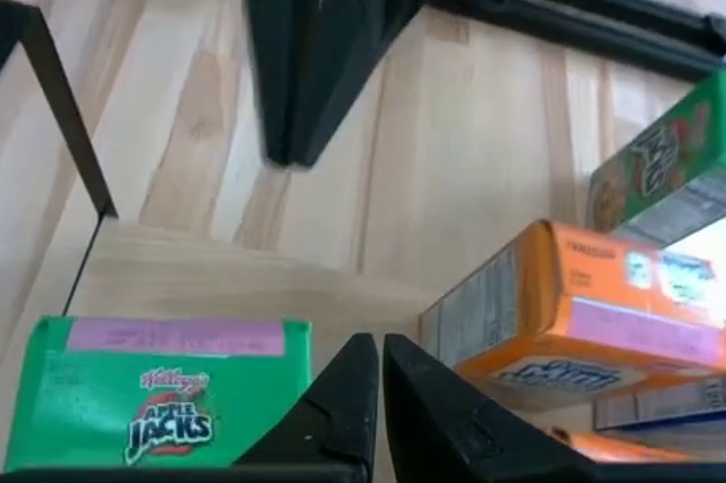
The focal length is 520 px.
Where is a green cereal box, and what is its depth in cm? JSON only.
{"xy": [703, 160], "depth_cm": 29.2}
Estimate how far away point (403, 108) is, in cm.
39.8
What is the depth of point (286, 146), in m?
0.117
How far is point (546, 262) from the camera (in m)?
0.172
